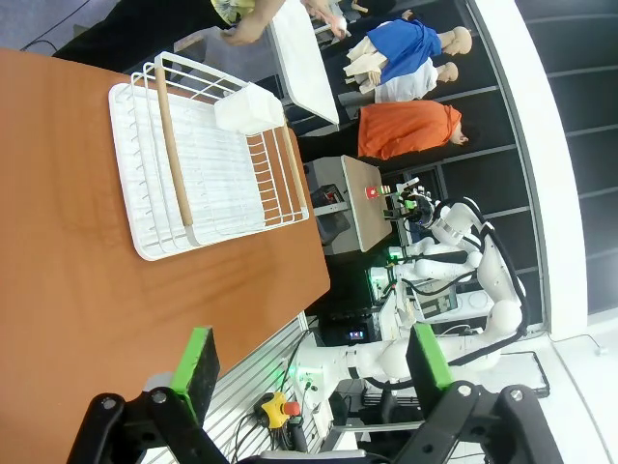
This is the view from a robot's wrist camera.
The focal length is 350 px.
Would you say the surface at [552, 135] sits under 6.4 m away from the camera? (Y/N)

Y

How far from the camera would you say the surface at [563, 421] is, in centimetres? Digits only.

233.0

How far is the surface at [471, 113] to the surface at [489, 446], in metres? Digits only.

4.999

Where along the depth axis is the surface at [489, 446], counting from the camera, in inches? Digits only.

3.8

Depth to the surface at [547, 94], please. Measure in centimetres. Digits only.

368.5

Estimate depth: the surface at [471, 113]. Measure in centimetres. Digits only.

423.8

